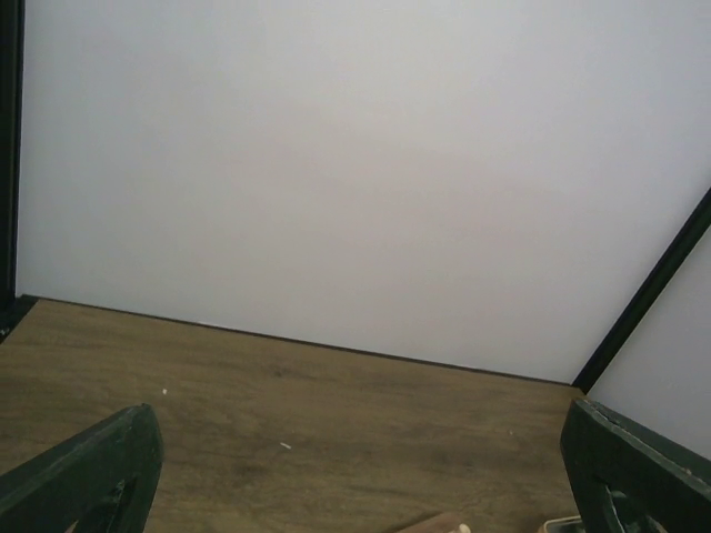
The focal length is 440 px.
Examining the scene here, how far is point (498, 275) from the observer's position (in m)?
0.875

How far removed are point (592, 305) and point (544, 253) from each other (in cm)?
21.1

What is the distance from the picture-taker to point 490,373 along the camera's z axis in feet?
3.254

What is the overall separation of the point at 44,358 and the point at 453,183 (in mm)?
670

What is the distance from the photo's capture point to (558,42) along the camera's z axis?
2.229 ft

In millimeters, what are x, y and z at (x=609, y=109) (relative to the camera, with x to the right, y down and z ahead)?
(435, -281, 751)

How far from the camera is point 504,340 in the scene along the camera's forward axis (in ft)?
3.152

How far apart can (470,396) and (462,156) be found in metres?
0.456

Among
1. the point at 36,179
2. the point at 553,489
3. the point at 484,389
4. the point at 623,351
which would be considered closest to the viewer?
the point at 36,179

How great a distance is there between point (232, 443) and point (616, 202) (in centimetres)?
81.2

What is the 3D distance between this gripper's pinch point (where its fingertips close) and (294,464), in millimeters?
527

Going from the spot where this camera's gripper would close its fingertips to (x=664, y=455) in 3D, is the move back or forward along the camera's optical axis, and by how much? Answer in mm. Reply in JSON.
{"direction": "back", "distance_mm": 29}

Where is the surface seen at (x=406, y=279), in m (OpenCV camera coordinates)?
(0.088, 0.017, 0.831)

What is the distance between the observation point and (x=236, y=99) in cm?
62.6

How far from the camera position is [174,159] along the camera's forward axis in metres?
0.647

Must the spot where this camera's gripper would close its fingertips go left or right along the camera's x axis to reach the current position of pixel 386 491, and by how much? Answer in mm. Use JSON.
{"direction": "right", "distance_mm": 34}

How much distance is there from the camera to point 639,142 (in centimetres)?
79.6

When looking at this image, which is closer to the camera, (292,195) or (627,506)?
(627,506)

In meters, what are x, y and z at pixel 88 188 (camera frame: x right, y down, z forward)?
(-0.404, -0.122, 0.641)

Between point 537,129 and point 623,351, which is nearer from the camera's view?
point 537,129

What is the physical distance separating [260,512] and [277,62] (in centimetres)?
58.4

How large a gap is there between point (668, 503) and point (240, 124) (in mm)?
669

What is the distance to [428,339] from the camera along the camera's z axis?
2.993ft

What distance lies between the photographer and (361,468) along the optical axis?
0.601 m

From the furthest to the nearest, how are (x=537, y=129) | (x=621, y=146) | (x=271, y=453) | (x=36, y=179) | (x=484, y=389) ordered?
(x=484, y=389) → (x=621, y=146) → (x=537, y=129) → (x=36, y=179) → (x=271, y=453)

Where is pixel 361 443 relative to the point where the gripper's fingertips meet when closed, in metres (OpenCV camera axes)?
(0.002, 0.221, 0.546)

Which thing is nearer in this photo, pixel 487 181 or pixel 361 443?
pixel 361 443
